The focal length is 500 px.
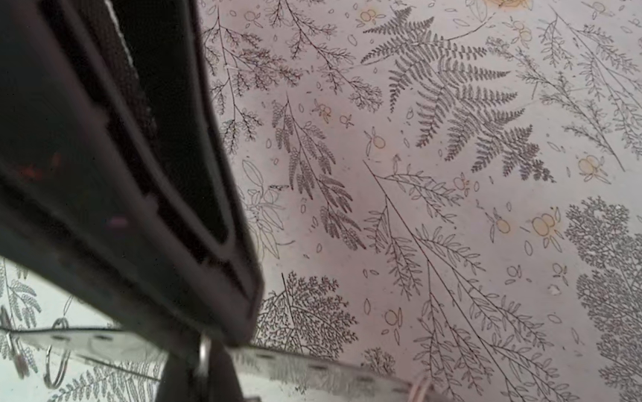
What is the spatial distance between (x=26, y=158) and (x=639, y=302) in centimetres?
38.6

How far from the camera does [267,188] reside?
0.336m

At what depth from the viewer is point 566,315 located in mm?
354

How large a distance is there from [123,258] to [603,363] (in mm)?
341

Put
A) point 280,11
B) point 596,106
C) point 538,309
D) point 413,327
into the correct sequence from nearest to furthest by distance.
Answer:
1. point 413,327
2. point 538,309
3. point 280,11
4. point 596,106

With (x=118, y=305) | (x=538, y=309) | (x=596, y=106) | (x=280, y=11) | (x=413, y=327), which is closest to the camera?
(x=118, y=305)

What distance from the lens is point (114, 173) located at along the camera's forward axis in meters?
0.057

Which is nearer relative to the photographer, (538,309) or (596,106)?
(538,309)

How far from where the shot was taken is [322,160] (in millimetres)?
353

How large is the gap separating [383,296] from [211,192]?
254mm

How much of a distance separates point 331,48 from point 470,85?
0.341 feet

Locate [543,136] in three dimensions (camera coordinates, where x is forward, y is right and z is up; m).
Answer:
(0.399, 0.150, 0.047)

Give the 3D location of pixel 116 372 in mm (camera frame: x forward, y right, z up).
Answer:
(279, -113, -88)

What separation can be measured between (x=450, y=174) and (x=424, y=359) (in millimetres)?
113

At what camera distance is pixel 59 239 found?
0.064 m

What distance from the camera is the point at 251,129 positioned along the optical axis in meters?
0.348

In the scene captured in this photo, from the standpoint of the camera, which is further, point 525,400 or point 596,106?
point 596,106

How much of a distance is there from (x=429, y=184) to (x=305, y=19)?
14.8cm

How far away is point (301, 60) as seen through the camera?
14.87 inches

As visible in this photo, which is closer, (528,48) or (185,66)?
(185,66)

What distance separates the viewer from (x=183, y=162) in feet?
0.286

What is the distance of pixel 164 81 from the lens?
84mm

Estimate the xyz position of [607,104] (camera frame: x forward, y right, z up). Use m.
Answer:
(0.421, 0.203, 0.072)
